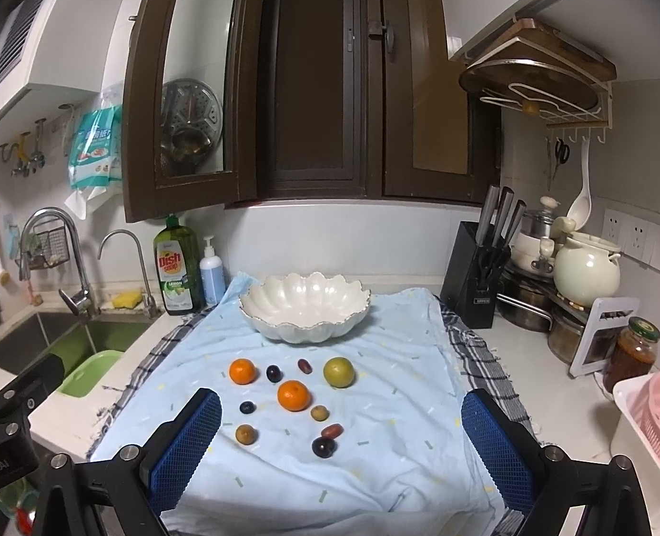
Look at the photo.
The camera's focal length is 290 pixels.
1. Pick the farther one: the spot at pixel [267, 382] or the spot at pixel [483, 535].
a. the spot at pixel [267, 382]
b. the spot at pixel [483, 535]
a. the spot at pixel [267, 382]
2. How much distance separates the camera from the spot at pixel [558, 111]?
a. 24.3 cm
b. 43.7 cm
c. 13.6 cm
b. 43.7 cm
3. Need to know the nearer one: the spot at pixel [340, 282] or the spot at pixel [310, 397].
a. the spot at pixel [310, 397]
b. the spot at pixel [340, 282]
a. the spot at pixel [310, 397]
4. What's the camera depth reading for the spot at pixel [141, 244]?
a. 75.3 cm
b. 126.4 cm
a. 75.3 cm
